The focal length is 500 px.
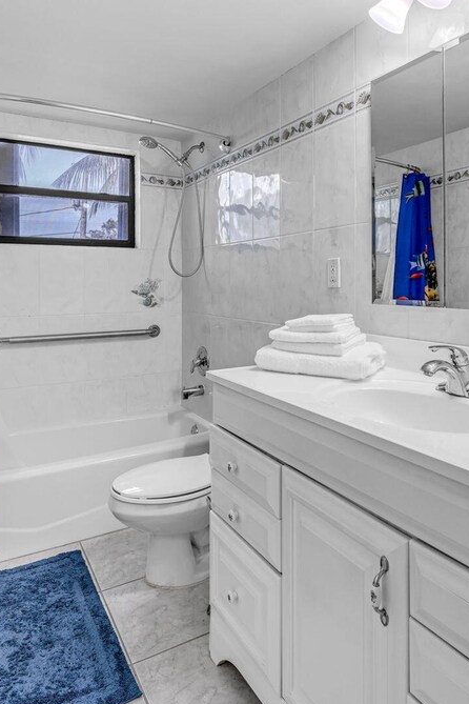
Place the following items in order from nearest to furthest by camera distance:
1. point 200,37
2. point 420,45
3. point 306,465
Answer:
point 306,465 → point 420,45 → point 200,37

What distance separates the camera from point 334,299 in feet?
6.03

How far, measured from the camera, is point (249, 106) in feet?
7.55

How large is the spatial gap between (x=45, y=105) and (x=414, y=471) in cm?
235

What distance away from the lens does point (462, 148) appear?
130 centimetres

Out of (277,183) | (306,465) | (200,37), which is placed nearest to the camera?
(306,465)

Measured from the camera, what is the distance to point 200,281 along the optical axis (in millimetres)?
2888

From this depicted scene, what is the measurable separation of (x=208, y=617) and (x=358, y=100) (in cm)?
190

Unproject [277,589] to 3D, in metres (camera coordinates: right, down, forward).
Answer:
(0.11, 0.56, 1.25)

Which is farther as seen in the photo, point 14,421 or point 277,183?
point 14,421

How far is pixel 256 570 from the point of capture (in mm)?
1334

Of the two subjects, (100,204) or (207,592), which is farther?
(100,204)

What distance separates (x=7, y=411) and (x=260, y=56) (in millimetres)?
2189

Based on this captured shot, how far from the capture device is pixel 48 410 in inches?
114

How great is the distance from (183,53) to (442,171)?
3.90 feet

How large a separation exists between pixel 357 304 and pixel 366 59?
2.79 feet

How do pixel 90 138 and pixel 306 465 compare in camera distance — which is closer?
pixel 306 465

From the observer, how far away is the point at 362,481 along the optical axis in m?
0.94

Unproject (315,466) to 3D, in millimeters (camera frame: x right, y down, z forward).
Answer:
(174, 237, 1070)

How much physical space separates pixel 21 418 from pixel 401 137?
238cm

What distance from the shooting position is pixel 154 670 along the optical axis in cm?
166

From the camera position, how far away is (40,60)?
2.01 metres

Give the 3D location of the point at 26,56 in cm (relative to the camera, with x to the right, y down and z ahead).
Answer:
(-85, -121, 198)
